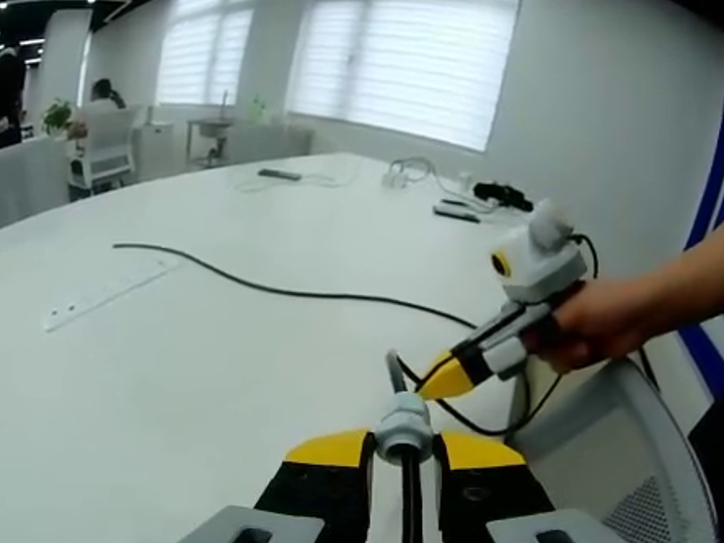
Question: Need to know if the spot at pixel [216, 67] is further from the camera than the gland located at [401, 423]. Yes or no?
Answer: yes

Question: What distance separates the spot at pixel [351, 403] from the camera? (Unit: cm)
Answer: It's about 36.4 centimeters away.

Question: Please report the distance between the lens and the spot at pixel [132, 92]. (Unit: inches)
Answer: Looks like 154.4 inches.

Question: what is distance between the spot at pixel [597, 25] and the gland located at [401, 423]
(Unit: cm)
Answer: That's roughly 265.5 centimeters.

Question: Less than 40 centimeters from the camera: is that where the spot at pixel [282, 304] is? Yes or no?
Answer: no

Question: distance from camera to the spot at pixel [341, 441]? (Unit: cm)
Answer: Around 10.0 centimeters.

